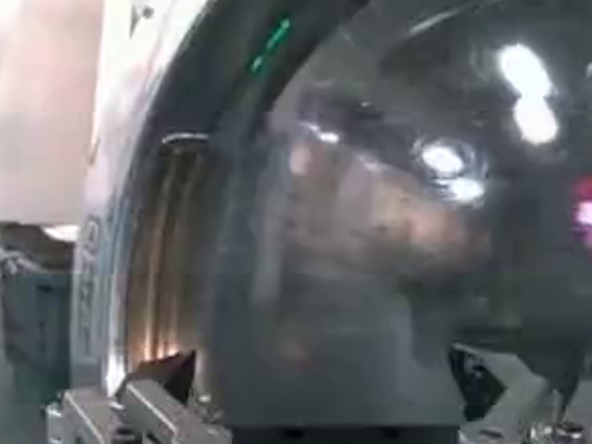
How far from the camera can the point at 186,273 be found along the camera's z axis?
1.351 ft

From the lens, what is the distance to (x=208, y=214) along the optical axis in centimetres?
40.5

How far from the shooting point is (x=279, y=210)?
0.407 metres

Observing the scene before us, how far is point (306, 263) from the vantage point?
0.415 meters

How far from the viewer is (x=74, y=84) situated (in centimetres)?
333.1

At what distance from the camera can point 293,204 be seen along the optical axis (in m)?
0.407

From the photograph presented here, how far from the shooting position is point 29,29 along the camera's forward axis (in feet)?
10.401

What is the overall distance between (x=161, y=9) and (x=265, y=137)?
0.091m

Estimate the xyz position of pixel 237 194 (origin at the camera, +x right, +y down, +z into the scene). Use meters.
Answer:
(-0.035, -0.017, 0.403)

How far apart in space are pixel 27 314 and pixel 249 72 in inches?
57.88

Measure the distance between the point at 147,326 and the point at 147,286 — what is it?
0.085 ft

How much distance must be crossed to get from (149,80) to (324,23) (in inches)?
3.90

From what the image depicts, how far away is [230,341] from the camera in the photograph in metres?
0.420

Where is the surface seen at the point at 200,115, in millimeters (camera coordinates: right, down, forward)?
(-53, -59, 372)

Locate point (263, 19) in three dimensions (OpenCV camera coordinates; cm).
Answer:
(-1.7, -10.3, 34.2)

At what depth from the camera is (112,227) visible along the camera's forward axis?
38.7 cm
